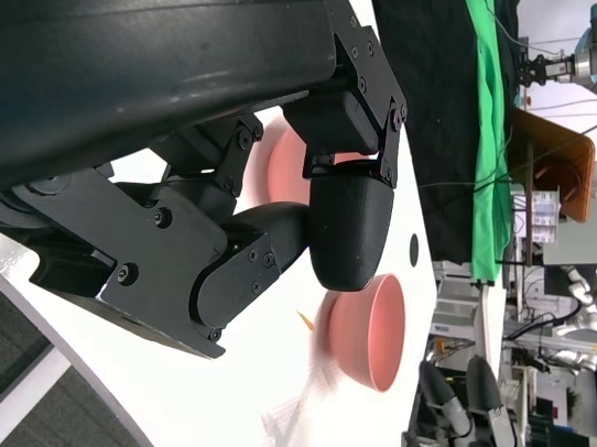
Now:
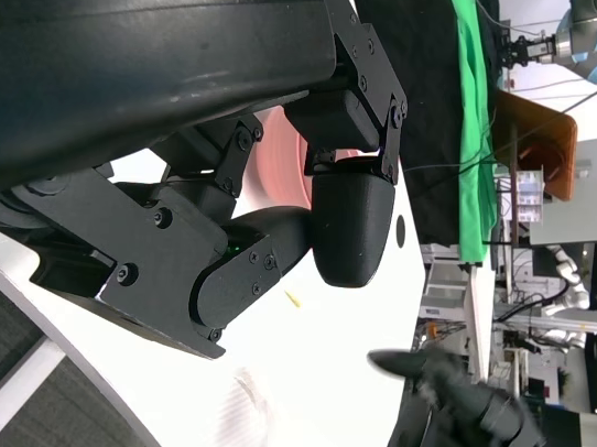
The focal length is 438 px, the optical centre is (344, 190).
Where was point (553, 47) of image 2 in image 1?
[572, 67]
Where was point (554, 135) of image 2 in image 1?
[571, 156]
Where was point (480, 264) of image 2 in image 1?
[492, 283]
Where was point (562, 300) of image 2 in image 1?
[574, 320]
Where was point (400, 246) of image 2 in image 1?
[413, 265]
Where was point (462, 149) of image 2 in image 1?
[477, 167]
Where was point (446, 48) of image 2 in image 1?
[465, 67]
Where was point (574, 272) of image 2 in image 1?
[587, 292]
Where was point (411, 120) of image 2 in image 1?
[428, 137]
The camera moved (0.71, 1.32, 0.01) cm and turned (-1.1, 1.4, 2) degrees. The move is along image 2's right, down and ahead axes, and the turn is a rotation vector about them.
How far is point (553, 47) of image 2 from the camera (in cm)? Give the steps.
Match in image 1: (572, 67)
Lens distortion: small
Corrected for the turn = (572, 67) rotated by (1.1, -1.4, -2) degrees = (555, 52)
Disparity in y = 52 - 47 = 5 px, too small to triangulate
Depth by eye ≈ 129.5 cm
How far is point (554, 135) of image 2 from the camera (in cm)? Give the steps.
Match in image 1: (571, 156)
Lens distortion: small
Corrected for the turn = (571, 156) rotated by (1.1, -1.4, -2) degrees = (557, 140)
Disparity in y = 140 - 135 = 5 px, too small to triangulate
Depth by eye ≈ 113.8 cm
